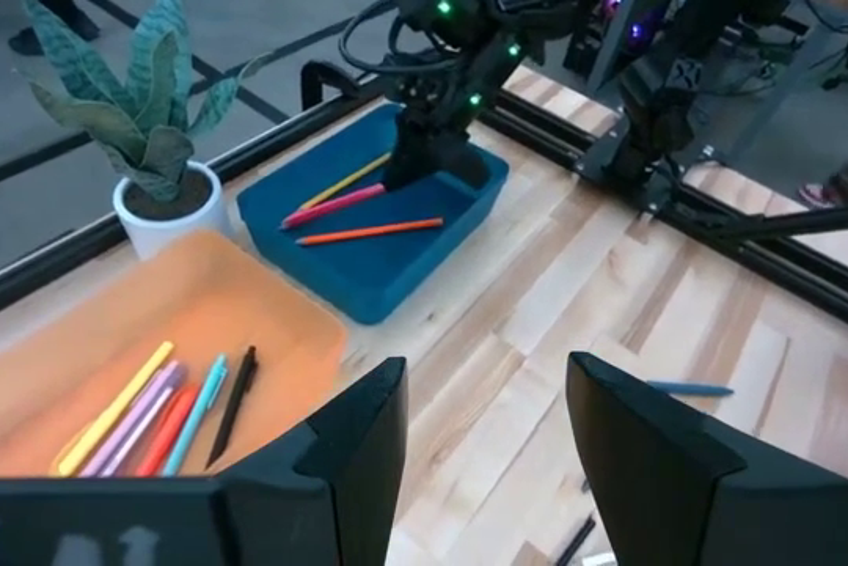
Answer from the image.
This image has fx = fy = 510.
pointing at the yellow pencil at <73, 461>: required horizontal and vertical move
In mm, please.
The move is 291 mm left and 201 mm down.

Along the gripper's forward direction, how far do the fingertips have left to the blue pen at <219, 370>, in mm?
299 mm.

how far ahead along the gripper direction is the yellow pencil at <73, 461>
In mm, please.
Estimated 219 mm.

quick check: the blue pen at <219, 370> left or right of the tool tip
From what I can see, left.

